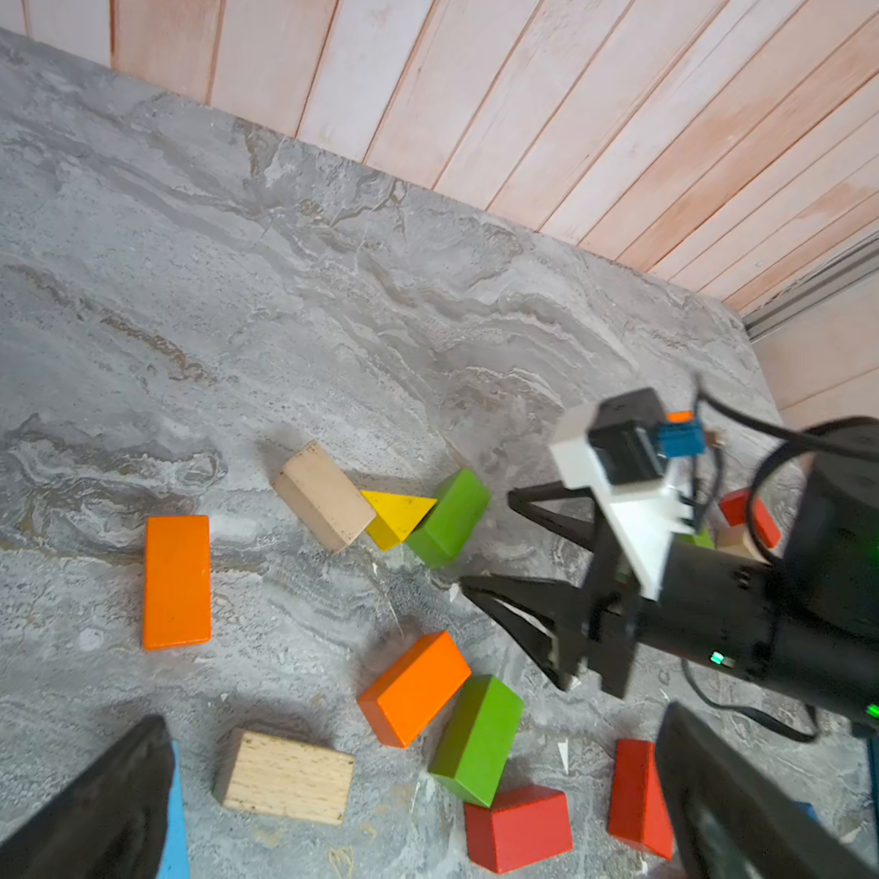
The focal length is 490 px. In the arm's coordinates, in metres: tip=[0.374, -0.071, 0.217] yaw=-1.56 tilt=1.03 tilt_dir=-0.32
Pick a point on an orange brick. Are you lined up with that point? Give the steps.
Orange brick: at (423, 679)
Spot straight below the gripper: (230, 723)
Error right in the image: about 0.098 m
Error up in the image: about 0.021 m
Image right, in the arm's axes = (cos(yaw), sin(yaw)) = (cos(-1.56), sin(-1.56)) = (0.011, -1.000)
Image up, in the arm's axes = (-sin(yaw), cos(yaw)) = (1.000, 0.011)
Move = error right * image right + error up * image up = 0.098 * (0.011, -1.000) + 0.021 * (1.000, 0.011) = (0.022, -0.098) m
New position = tip + move = (0.374, -0.071) + (0.022, -0.098) = (0.396, -0.169) m
Distance to move = sqrt(0.022^2 + (-0.098)^2) = 0.100 m
Lined up (within 0.02 m)? 0.100 >= 0.02, so no
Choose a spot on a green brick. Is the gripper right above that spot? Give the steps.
Green brick: at (472, 752)
Spot straight below the gripper: (230, 723)
Error right in the image: about 0.131 m
Error up in the image: about -0.014 m
Image right, in the arm's axes = (cos(yaw), sin(yaw)) = (cos(-1.56), sin(-1.56)) = (0.011, -1.000)
Image up, in the arm's axes = (-sin(yaw), cos(yaw)) = (1.000, 0.011)
Move = error right * image right + error up * image up = 0.131 * (0.011, -1.000) + (-0.014) * (1.000, 0.011) = (-0.013, -0.131) m
New position = tip + move = (0.374, -0.071) + (-0.013, -0.131) = (0.361, -0.202) m
Distance to move = sqrt((-0.013)^2 + (-0.131)^2) = 0.132 m
Lined up (within 0.02 m)? 0.132 >= 0.02, so no
